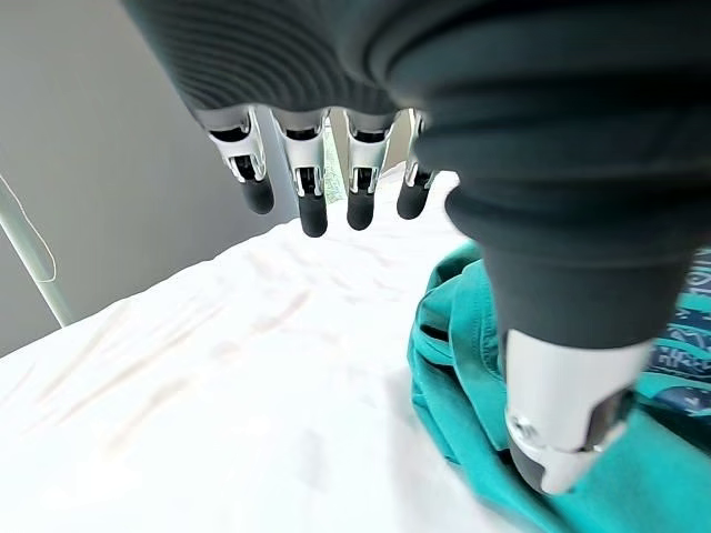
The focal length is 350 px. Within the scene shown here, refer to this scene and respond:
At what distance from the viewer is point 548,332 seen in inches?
2.42

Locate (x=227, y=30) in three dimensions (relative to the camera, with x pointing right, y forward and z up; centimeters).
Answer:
(-2.4, 6.1, 4.5)

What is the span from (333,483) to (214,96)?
0.701 ft

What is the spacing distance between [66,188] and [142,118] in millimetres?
298

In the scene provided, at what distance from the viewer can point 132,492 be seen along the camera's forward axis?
246 mm

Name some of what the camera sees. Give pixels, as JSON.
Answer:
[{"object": "teal garment", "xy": [623, 445]}]

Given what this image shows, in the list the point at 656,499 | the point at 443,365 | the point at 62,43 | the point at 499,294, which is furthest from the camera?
the point at 62,43

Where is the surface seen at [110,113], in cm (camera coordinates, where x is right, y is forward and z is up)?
(-71.9, 99.1, 49.2)

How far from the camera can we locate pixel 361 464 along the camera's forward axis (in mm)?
220

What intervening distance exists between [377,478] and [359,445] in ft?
0.083

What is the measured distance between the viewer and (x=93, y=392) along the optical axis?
14.22 inches

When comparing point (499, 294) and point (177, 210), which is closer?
point (499, 294)

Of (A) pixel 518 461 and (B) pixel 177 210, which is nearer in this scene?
(A) pixel 518 461

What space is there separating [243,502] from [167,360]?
0.219 m

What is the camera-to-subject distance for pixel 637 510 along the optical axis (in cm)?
13.0

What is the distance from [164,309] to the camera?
49.9cm

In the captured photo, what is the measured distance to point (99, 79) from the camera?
959 millimetres

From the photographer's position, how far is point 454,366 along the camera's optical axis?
6.72 inches
